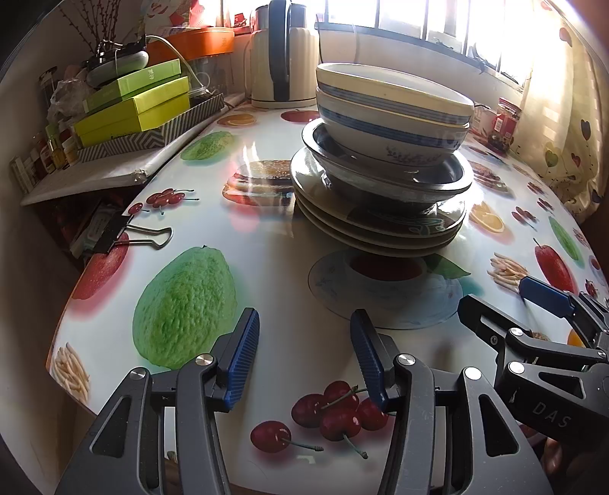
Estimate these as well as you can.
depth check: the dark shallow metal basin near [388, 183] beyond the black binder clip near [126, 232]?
no

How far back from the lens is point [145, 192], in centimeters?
21 cm

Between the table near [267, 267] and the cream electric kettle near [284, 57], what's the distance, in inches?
14 in

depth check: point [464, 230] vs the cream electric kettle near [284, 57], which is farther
the cream electric kettle near [284, 57]

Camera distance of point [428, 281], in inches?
6 in

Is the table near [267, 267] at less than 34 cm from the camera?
yes

